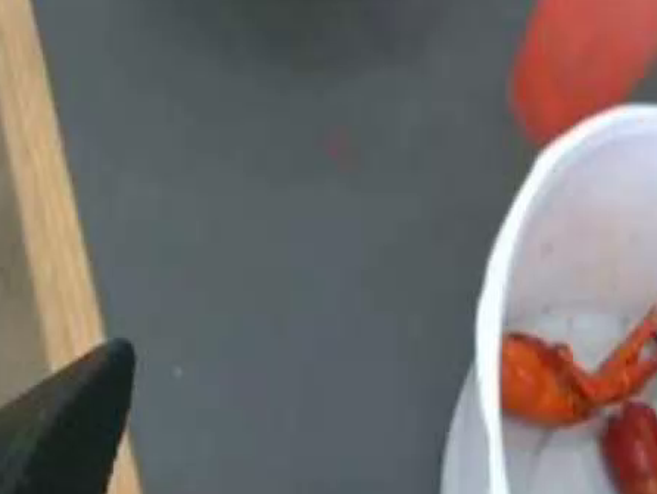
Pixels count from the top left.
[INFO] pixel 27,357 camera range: 108.7 cm
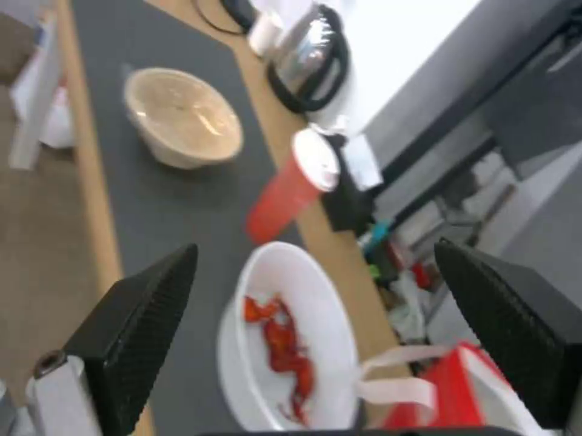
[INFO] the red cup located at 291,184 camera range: 48.6 cm
